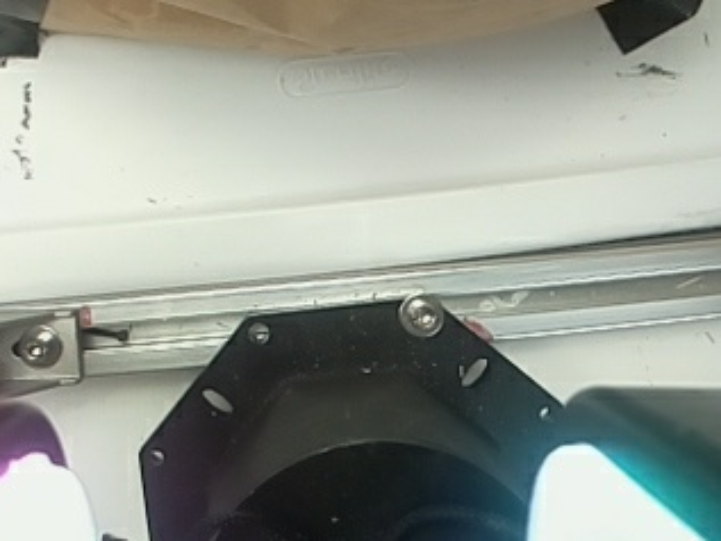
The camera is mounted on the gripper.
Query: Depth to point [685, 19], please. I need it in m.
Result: 0.293 m
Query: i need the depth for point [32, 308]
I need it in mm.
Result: 291 mm
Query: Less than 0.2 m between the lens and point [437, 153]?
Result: No
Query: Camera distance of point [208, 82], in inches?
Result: 11.3 in
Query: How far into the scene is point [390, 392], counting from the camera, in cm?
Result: 26.4 cm
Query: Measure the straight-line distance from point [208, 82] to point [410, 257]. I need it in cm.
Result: 10.5 cm
